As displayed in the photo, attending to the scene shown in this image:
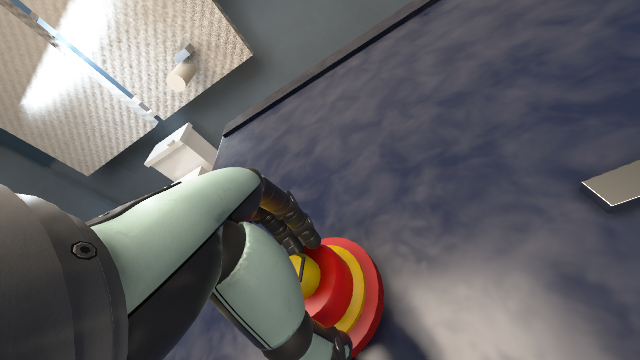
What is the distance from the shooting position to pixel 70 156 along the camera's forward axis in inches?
79.56

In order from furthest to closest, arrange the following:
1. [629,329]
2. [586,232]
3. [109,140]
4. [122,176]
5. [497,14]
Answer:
[122,176] → [109,140] → [497,14] → [586,232] → [629,329]

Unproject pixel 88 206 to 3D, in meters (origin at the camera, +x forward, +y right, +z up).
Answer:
(2.426, -2.222, -0.254)

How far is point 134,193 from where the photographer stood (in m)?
2.596

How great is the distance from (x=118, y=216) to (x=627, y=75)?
0.345m

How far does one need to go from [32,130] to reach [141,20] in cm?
125.8

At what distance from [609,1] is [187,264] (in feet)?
1.424

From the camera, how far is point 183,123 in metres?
2.135

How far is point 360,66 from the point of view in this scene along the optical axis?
0.464 m

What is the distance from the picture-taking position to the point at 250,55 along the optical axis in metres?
1.660

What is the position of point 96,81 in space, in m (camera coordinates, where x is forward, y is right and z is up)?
(1.668, -1.475, 0.650)

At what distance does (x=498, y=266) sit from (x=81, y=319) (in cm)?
20.9

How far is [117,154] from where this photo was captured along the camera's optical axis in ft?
6.737

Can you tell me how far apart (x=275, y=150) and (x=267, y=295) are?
1.204 feet

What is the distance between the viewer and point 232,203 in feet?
0.310

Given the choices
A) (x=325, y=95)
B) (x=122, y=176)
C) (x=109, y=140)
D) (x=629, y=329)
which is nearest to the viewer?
(x=629, y=329)

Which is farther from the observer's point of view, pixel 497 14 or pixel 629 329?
pixel 497 14

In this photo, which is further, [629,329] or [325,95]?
[325,95]

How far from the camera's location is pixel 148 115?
6.309 ft

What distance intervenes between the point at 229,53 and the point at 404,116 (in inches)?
65.66

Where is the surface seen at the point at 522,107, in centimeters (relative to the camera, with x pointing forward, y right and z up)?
(23.6, 18.9, 6.8)

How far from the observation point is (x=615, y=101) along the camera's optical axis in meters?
0.197

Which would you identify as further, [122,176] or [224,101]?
[122,176]
